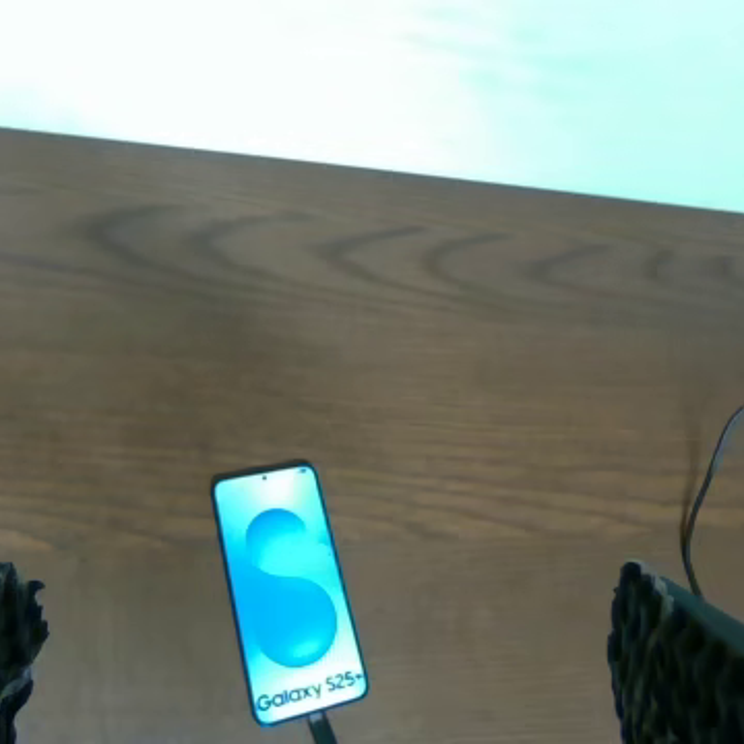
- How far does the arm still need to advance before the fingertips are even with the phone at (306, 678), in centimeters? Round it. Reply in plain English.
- The approach-axis offset between the TCP and the phone at (306, 678) is 22 centimeters.
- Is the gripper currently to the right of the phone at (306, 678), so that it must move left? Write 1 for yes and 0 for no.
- 1
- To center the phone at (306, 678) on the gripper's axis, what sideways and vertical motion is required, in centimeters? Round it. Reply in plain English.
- In the gripper's frame, pointing the fingers straight at the phone at (306, 678) calls for a shift of 2 centimeters to the left and 29 centimeters down.
